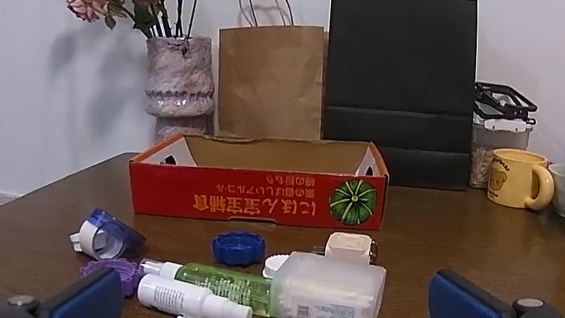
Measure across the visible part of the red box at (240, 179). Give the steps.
Physical span ~ 32.6 cm
Opposite edges: (129, 173), (386, 187)
Apparent span = sqrt((386 - 129)**2 + (187 - 173)**2) = 257 px
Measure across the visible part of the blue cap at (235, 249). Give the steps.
Physical span ~ 5.4 cm
Opposite edges: (211, 249), (265, 249)
Apparent span = 265 - 211 = 54 px
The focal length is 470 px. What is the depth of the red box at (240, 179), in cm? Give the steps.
Distance from the camera = focal length * physical span / apparent span = 470 * 32.6 / 257 = 59.6 cm
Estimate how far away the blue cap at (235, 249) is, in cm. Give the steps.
Distance from the camera = focal length * physical span / apparent span = 470 * 5.4 / 54 = 47.0 cm
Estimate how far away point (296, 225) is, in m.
0.580
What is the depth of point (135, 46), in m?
0.961
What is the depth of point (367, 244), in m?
0.447
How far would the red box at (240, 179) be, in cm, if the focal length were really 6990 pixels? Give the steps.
Distance from the camera = focal length * physical span / apparent span = 6990 * 32.6 / 257 = 886.7 cm
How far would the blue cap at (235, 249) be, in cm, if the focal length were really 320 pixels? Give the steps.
Distance from the camera = focal length * physical span / apparent span = 320 * 5.4 / 54 = 32.0 cm
